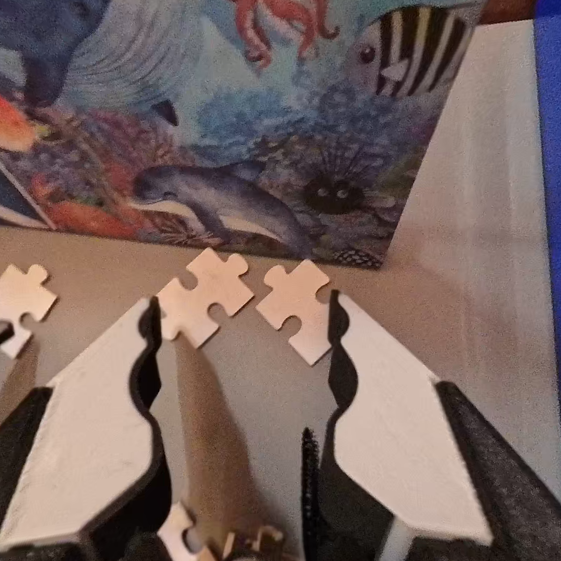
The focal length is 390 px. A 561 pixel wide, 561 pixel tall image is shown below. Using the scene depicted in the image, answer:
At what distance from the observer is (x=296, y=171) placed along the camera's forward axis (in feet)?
0.42

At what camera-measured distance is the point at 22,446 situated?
0.220 ft

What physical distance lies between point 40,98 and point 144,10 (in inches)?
1.91

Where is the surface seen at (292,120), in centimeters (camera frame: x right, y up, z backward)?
(0.2, 4.2, -11.4)

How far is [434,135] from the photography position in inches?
7.26

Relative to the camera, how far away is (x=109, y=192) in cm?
15.2

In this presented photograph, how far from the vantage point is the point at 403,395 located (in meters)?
0.09

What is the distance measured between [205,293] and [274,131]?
0.252ft

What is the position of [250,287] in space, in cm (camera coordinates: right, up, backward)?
(-1.4, -0.5, -17.0)

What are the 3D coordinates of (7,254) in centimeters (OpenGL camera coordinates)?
(-13.5, 1.2, -18.2)

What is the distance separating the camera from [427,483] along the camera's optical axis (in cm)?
6.6

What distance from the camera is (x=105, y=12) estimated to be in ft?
0.32

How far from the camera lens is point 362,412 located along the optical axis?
81mm

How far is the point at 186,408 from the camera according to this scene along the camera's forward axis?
0.508 ft
